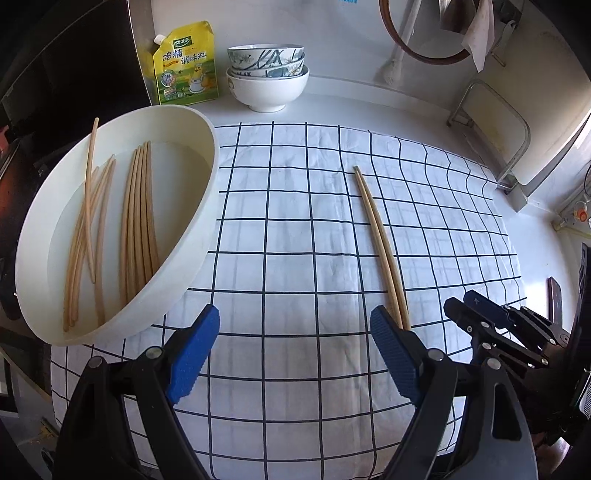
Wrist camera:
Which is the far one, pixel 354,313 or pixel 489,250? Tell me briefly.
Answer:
The more distant is pixel 489,250.
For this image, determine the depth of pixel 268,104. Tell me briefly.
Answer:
11.9 inches or so.
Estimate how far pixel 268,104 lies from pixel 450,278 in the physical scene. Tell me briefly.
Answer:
It comes to 14.0 inches.
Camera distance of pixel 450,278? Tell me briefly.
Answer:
Estimated at 8.7 inches.
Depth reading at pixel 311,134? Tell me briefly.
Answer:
11.4 inches from the camera.
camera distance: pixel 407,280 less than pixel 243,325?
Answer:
No.
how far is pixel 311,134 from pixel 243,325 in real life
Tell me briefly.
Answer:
The distance is about 10.1 inches.
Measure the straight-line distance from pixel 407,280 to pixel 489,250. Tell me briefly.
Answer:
Roughly 6.9 inches in a straight line.
